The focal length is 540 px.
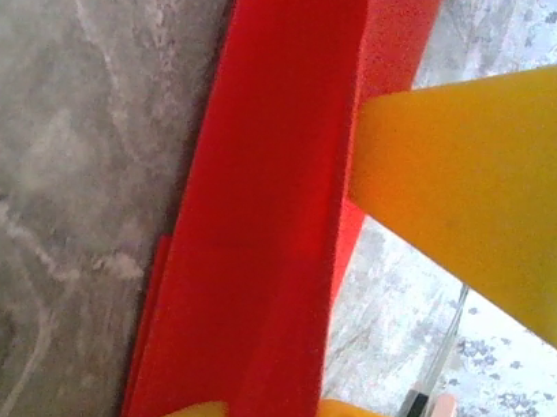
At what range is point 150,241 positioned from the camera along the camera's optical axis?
0.079 m

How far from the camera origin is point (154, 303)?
0.268 ft

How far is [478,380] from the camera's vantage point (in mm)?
686

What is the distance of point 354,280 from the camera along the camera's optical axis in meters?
0.187

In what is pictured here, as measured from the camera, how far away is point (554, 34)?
540 millimetres

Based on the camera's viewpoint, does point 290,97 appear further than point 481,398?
No

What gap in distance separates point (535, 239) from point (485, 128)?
1.5 cm

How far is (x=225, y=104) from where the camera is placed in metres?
0.080

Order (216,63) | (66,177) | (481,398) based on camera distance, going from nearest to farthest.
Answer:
(66,177) < (216,63) < (481,398)

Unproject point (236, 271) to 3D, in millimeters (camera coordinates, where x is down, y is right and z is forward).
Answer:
(10, -7, 83)

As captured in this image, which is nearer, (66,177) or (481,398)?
(66,177)

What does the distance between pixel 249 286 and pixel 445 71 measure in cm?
17.6

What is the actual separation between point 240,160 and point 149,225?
0.017m

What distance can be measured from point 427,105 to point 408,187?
1.1 cm

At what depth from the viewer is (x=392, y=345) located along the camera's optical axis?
11.50 inches

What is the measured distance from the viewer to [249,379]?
8.4 centimetres

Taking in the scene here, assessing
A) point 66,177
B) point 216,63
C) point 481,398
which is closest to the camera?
point 66,177

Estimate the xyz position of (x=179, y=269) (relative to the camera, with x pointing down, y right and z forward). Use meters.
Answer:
(0.009, -0.015, 0.081)

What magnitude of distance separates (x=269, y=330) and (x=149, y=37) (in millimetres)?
46

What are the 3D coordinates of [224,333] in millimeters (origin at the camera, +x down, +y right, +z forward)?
(20, -9, 83)

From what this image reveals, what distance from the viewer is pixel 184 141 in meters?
0.080

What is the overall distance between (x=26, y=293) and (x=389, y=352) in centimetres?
25.4
